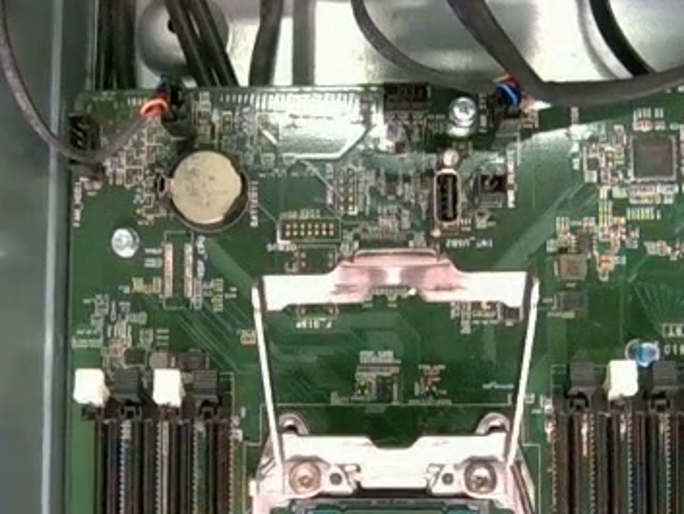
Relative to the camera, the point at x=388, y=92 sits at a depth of 8.5 inches.
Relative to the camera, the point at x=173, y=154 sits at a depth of 8.7 inches.
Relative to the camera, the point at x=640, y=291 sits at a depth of 8.2 inches.
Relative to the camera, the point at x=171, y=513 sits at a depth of 8.0 inches.
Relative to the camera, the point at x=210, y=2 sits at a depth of 9.6 inches.
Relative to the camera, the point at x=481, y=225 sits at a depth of 8.4 inches.
